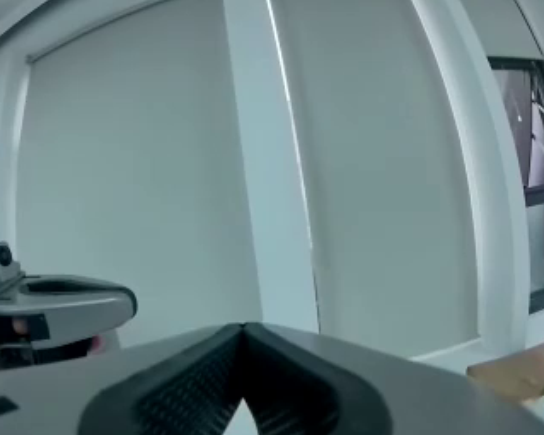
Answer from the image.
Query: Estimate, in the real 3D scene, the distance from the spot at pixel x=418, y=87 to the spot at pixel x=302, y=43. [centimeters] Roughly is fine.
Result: 57 centimeters
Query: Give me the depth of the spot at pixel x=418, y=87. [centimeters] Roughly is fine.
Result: 100 centimeters
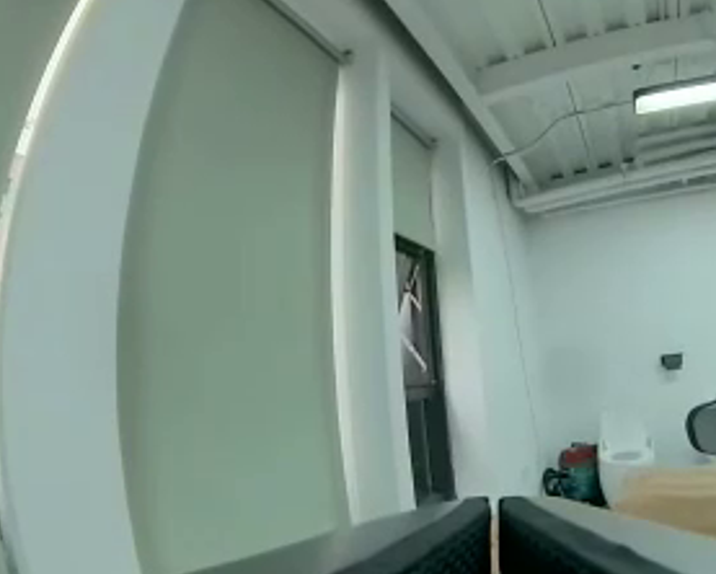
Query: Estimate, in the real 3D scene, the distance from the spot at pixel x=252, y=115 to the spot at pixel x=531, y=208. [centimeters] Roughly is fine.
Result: 244 centimeters
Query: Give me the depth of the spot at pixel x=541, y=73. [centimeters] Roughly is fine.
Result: 179 centimeters
